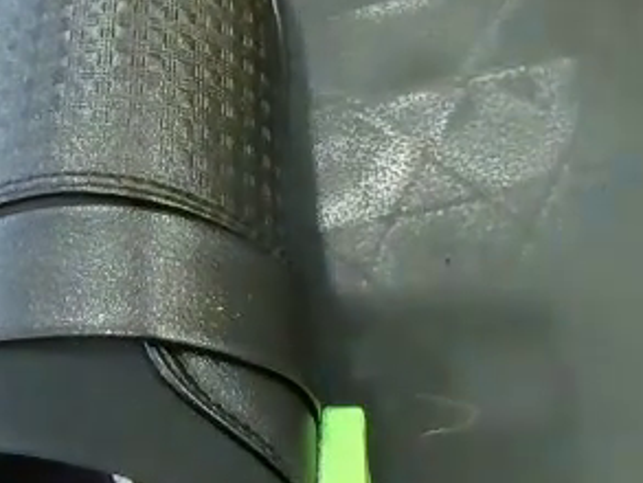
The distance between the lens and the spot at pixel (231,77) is 13.8 centimeters.
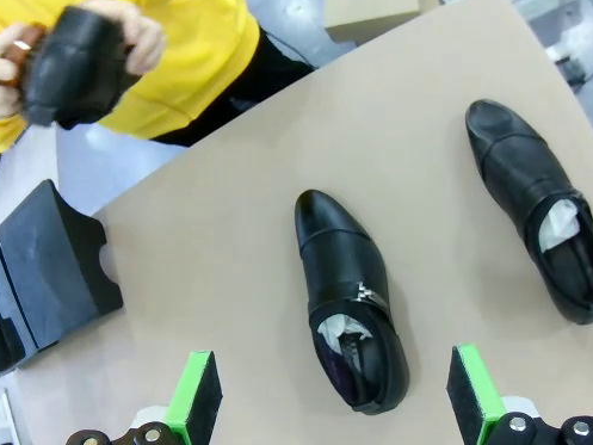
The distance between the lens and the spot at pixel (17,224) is 68.1 centimeters.
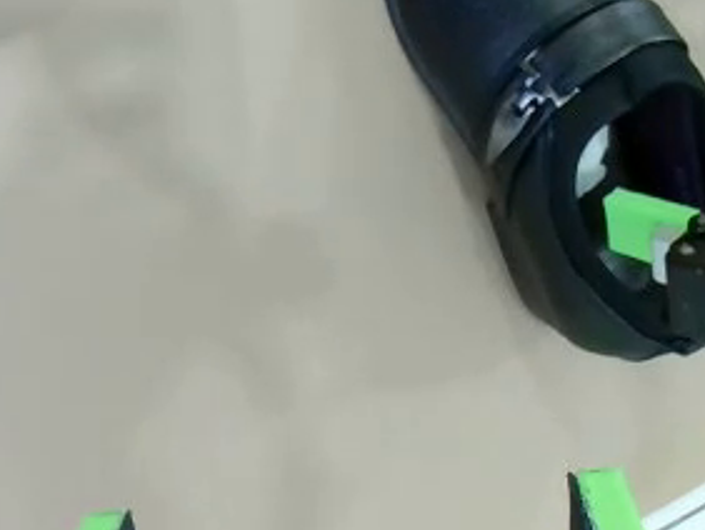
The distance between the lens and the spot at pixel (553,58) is 31.5 centimeters.
